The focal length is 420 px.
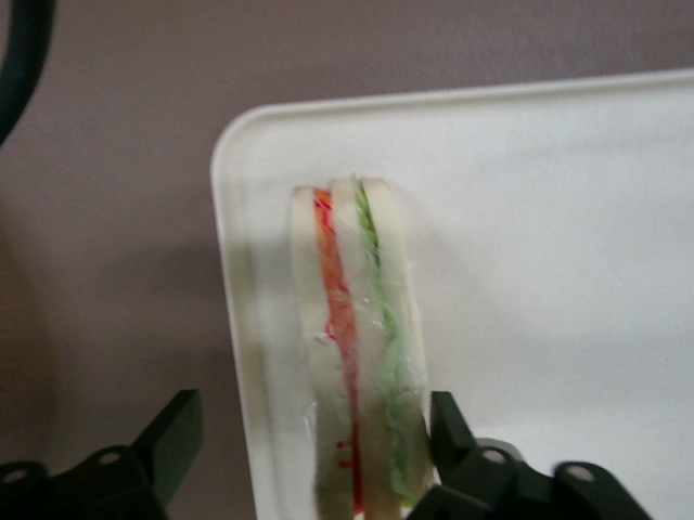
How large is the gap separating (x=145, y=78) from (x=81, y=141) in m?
0.052

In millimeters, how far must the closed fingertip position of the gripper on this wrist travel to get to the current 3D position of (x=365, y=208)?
78

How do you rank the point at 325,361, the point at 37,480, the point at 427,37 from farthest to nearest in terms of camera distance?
the point at 427,37
the point at 325,361
the point at 37,480

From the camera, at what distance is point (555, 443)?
0.761 feet

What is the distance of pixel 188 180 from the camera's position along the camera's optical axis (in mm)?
228

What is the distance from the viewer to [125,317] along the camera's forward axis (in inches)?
9.86

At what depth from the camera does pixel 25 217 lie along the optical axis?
0.244m

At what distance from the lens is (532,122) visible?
199 mm

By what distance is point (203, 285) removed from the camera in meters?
0.240

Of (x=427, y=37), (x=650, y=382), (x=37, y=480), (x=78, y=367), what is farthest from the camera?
(x=78, y=367)

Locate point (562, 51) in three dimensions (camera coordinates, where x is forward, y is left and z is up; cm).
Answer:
(19.3, -9.8, 9.9)

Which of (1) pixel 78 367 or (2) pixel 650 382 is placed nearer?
(2) pixel 650 382

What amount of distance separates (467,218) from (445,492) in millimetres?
148

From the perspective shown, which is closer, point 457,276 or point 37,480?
point 37,480

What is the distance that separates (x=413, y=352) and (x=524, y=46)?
152mm

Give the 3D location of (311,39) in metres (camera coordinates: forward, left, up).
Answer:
(0.205, 0.019, 0.111)

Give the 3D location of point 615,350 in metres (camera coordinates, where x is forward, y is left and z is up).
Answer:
(0.217, -0.138, -0.044)

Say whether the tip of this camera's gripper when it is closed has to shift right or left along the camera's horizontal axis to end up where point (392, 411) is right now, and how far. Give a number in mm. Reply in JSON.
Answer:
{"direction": "right", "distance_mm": 27}

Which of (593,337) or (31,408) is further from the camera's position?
(31,408)

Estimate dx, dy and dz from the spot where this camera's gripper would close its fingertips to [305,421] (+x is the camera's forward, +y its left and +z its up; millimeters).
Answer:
(80, 14, -38)

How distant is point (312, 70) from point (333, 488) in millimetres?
185

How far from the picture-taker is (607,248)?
20.7 cm

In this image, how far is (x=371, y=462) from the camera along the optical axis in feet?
0.466

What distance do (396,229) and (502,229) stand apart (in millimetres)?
75

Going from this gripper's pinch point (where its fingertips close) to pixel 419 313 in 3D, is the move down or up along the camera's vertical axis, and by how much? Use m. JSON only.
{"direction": "up", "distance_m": 0.027}

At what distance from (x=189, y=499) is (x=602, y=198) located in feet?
0.994

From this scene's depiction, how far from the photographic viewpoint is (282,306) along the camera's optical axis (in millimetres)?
233
